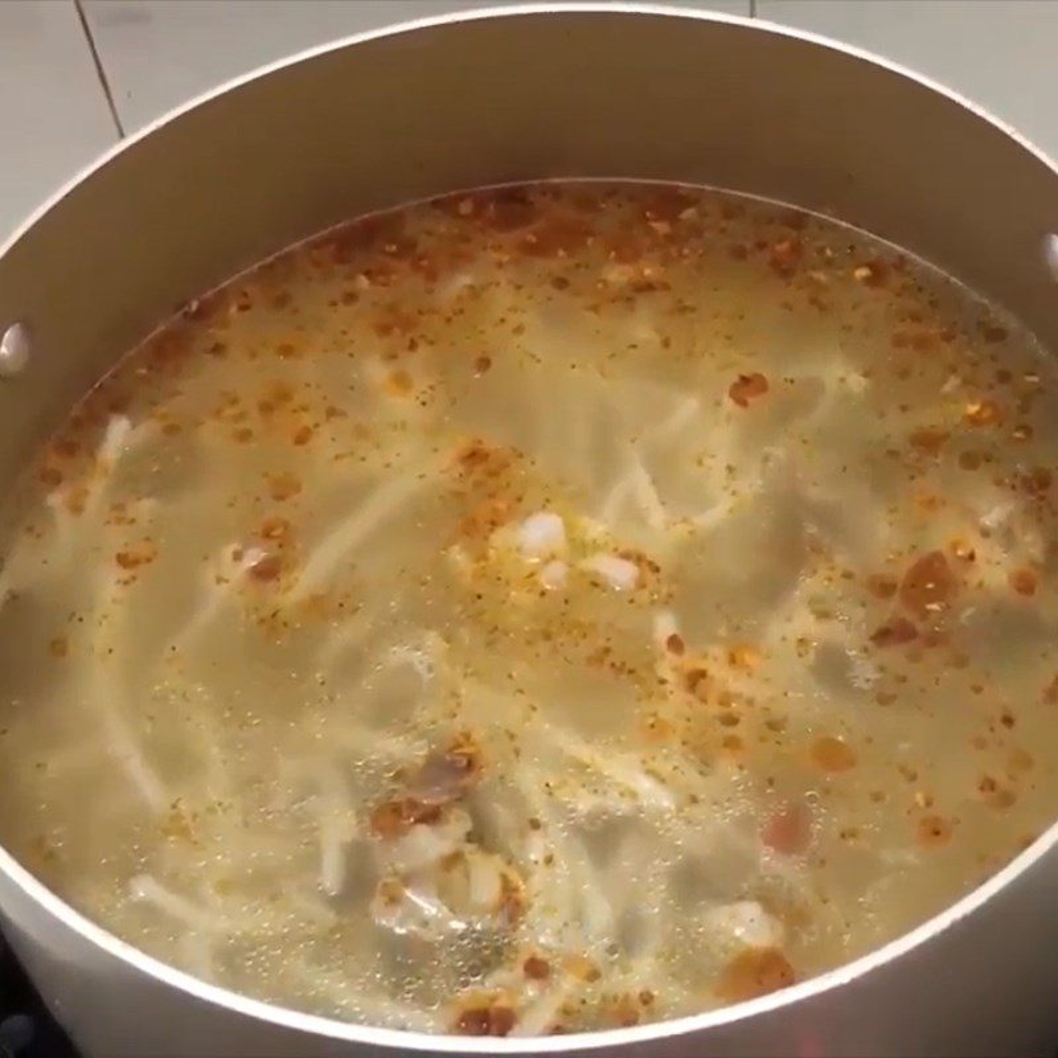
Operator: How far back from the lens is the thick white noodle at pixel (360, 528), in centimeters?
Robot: 56.5 centimeters
